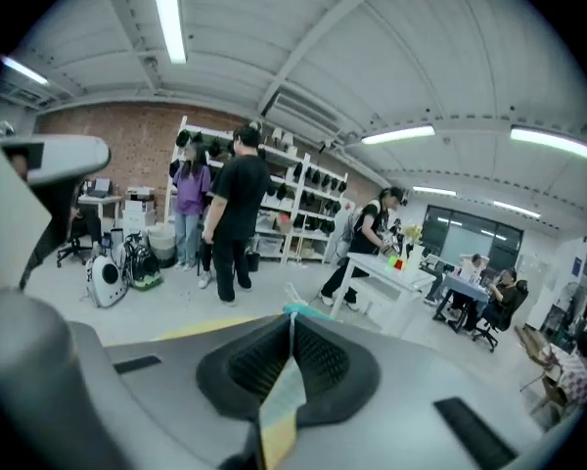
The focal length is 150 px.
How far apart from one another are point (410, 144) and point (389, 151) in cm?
59.2

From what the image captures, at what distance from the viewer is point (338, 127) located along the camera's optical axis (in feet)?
7.713

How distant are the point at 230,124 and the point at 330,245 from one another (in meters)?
3.164

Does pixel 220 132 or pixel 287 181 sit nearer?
pixel 220 132

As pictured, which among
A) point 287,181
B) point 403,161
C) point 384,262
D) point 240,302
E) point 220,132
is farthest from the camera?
point 403,161

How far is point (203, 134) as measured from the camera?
65.72 inches

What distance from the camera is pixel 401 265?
3.452ft

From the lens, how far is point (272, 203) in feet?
7.893

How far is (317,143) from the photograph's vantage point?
2.968m

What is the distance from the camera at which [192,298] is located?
1.290 meters

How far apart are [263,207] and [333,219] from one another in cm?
146.3

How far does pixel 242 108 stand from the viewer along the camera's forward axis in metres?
2.139

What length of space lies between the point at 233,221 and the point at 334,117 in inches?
101.04

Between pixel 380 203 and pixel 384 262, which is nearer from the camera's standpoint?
pixel 384 262

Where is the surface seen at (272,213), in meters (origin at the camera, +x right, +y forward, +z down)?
(-0.349, 2.432, -0.351)

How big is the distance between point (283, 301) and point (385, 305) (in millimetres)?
1188

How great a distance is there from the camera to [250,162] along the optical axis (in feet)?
3.294

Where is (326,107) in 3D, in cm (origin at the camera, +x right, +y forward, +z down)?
(51.7, 191.3, -202.8)

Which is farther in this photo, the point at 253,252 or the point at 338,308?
the point at 253,252

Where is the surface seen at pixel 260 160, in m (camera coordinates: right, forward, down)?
(-0.258, 1.095, -0.597)

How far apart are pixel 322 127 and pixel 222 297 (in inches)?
117.90

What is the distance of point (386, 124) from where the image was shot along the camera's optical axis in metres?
2.009

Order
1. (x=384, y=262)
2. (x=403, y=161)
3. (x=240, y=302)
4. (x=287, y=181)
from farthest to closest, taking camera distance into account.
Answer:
1. (x=403, y=161)
2. (x=287, y=181)
3. (x=240, y=302)
4. (x=384, y=262)
